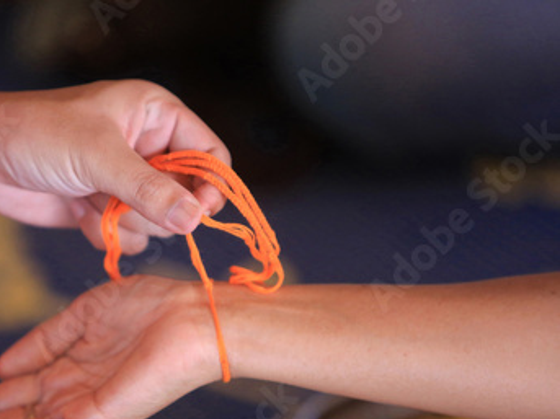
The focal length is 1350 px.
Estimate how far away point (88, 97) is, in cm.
67.2
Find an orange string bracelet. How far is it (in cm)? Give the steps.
Pixel: (242, 232)
Edges: (149, 160), (268, 291)
Size in pixels = sqrt((268 - 149)**2 + (291 - 160)**2) = 177 px
Real size ~ 8.5 cm
Depth = focal length * real size / size in pixels = 1350 * 8.5 / 177 = 64.8 cm
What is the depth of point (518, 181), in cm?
84.2
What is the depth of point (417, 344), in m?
0.634
